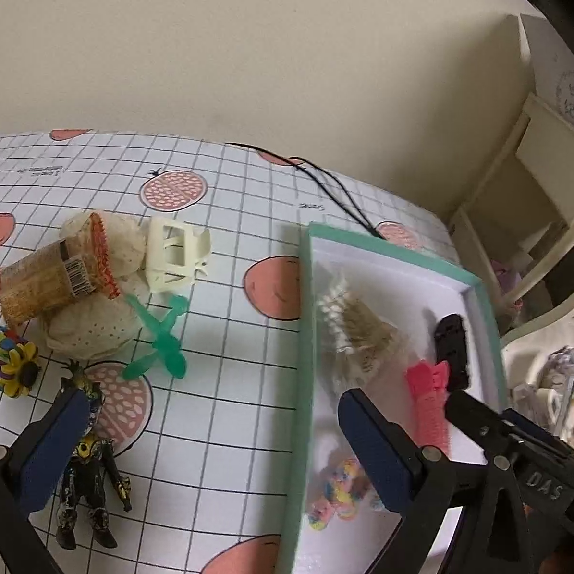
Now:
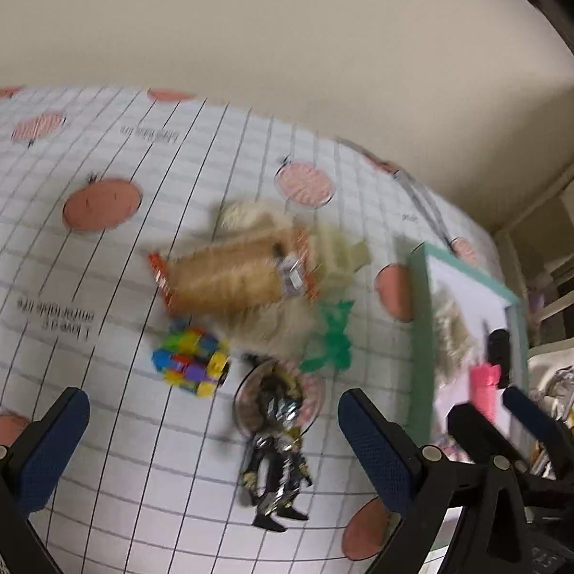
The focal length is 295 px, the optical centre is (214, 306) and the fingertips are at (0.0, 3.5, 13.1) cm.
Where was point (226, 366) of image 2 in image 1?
[29, 367]
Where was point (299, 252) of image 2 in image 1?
[95, 250]
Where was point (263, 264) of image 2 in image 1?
[52, 265]
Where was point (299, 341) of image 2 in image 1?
[107, 342]
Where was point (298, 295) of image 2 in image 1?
[89, 293]
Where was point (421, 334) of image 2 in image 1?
[305, 330]
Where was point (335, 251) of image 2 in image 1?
[170, 247]
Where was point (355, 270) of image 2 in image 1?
[200, 263]
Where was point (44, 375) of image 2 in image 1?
out of view
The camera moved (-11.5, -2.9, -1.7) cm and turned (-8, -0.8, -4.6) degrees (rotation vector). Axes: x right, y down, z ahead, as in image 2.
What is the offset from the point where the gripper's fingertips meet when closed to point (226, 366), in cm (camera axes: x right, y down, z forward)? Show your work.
Same point in image 1: (29, 367)
Lens distortion: too large to triangulate
Estimated depth ≈ 17.3 cm
Right of the camera = (x − centre x) × depth / focal length = (226 − 214) × 17.3 / 295 = 0.7 cm
Down from the camera = (y − centre y) × depth / focal length = (366 − 306) × 17.3 / 295 = 3.5 cm
From the fingertips = (right, down, depth) − fingertips = (0.7, 3.5, 17.3) − (0.0, 3.5, 13.1) = (0.7, 0.0, 4.2) cm
Would closing now pinch that exact spot? no
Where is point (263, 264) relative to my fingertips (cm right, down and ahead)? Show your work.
Same point in image 1: (52, 265)
Lens distortion: too large to triangulate
Estimated depth ≈ 16.1 cm
Right of the camera = (x − centre x) × depth / focal length = (263 − 214) × 16.1 / 295 = 2.7 cm
Down from the camera = (y − centre y) × depth / focal length = (264 − 306) × 16.1 / 295 = -2.3 cm
From the fingertips = (right, down, depth) − fingertips = (2.7, -2.3, 16.1) − (0.0, 3.5, 13.1) = (2.7, -5.8, 3.0) cm
Would closing now pinch that exact spot? no
